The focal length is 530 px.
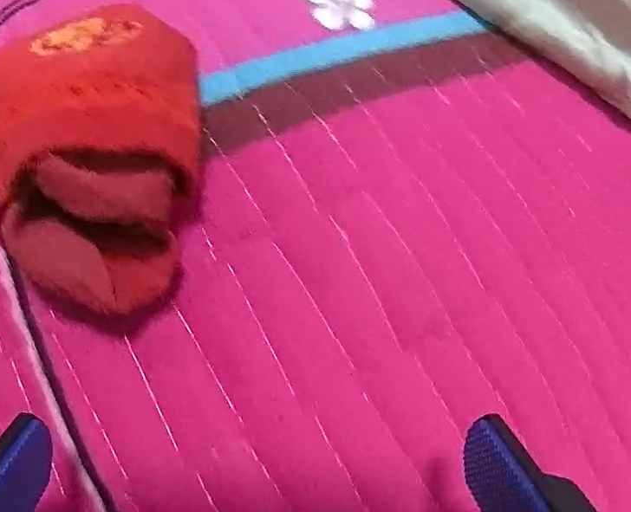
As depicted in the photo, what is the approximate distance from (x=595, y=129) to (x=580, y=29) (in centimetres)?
4.5

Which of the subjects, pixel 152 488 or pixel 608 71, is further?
pixel 608 71

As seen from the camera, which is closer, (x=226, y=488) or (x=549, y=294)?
(x=226, y=488)

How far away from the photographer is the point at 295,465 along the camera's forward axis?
136 millimetres

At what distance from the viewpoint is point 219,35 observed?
191 mm

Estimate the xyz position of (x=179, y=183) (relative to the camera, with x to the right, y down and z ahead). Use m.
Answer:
(-0.036, -0.020, 0.140)

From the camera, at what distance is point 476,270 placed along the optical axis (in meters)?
0.169

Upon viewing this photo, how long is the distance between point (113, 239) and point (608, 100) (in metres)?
0.216

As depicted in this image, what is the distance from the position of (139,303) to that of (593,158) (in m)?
0.185

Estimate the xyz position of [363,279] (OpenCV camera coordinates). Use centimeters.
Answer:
(1.5, 0.7, 16.1)

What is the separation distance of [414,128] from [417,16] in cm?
6.4

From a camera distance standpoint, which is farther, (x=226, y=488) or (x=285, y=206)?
(x=285, y=206)

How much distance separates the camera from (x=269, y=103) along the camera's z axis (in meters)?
0.180

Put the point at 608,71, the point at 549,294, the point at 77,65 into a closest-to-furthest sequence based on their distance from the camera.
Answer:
the point at 77,65, the point at 549,294, the point at 608,71

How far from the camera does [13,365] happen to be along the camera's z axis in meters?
0.132

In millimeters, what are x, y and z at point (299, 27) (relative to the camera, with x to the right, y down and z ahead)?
(-5, -91, 198)

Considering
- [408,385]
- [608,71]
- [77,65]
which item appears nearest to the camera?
[77,65]

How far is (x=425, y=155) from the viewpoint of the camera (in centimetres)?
18.3

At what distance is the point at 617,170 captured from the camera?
20.2cm

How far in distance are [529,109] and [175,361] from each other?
0.169m

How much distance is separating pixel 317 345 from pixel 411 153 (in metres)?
0.076

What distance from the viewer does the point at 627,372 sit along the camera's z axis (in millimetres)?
166

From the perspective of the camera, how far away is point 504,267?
0.172 metres
